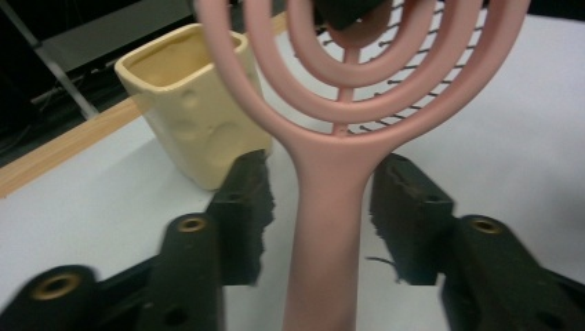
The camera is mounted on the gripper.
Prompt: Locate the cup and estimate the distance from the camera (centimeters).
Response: <186, 111>, 20 cm

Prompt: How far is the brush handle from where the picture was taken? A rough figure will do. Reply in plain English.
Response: Looks like 9 cm.

